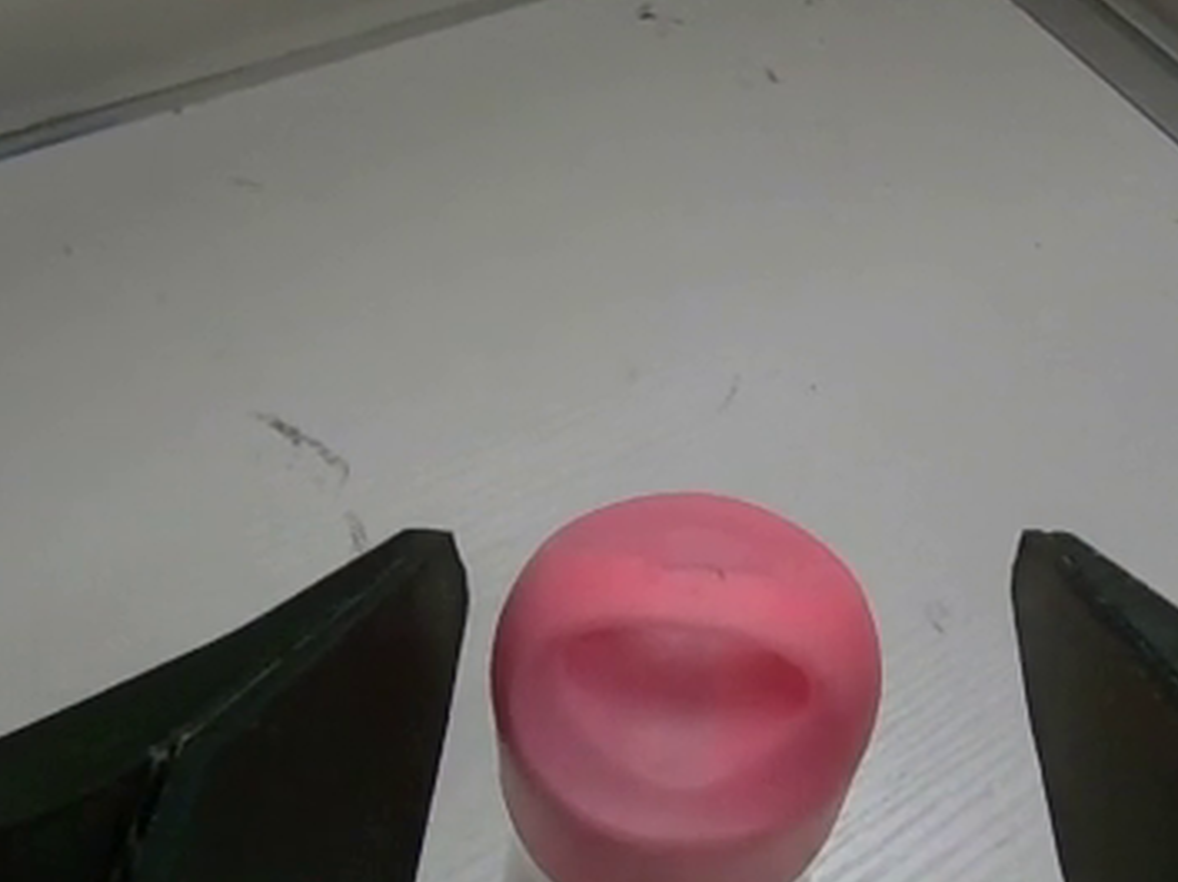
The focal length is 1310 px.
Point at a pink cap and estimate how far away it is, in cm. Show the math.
Location: (683, 644)
Edge pixels: (497, 708), (876, 708)
Apparent size = 876 - 497 = 379 px
Real size ~ 3.9 cm
Distance = focal length * real size / apparent size = 1310 * 3.9 / 379 = 13.5 cm
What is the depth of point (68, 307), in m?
0.306
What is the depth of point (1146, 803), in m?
0.096
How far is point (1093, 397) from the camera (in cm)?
32.7
